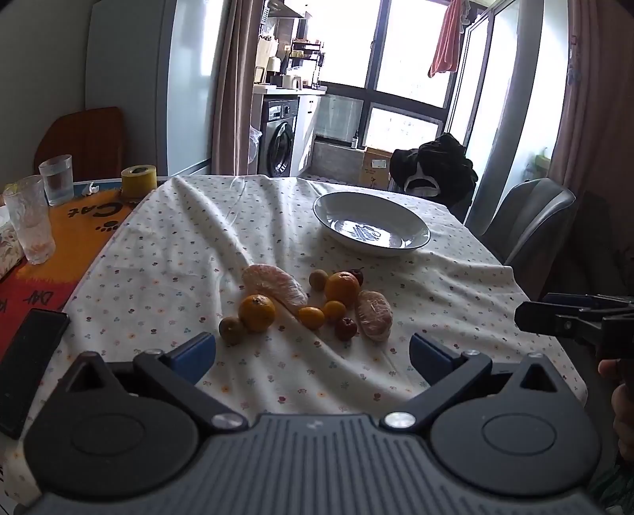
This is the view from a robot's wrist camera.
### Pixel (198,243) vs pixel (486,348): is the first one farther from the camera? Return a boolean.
true

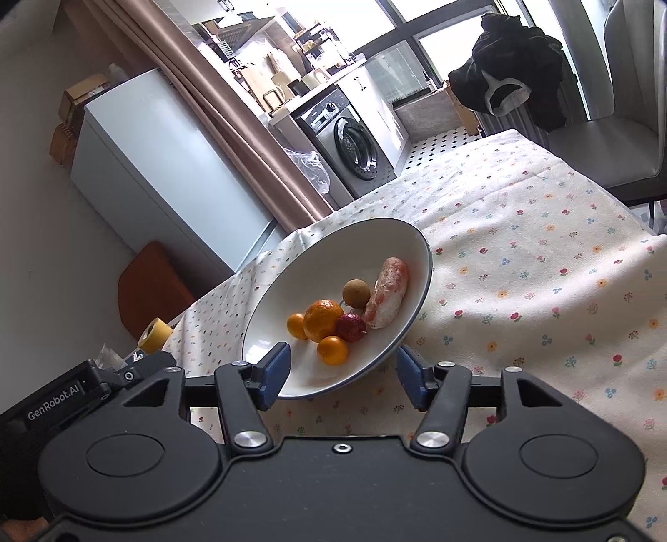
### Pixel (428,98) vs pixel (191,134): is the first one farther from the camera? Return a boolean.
true

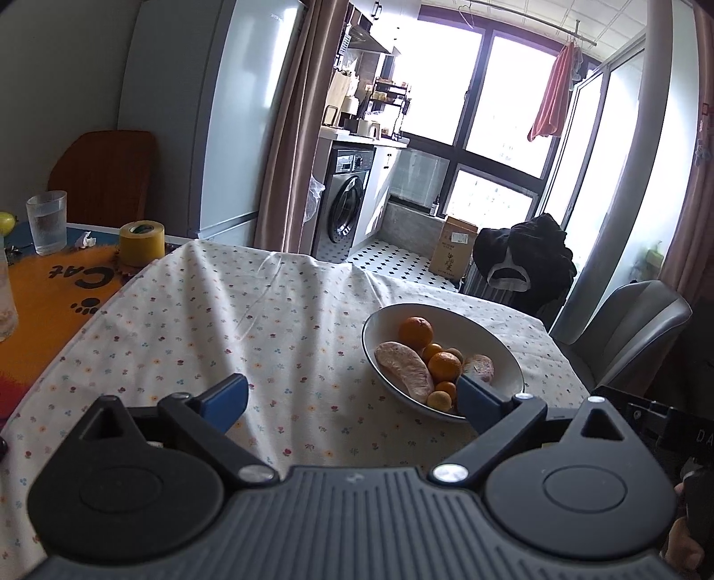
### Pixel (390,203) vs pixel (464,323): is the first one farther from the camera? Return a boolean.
true

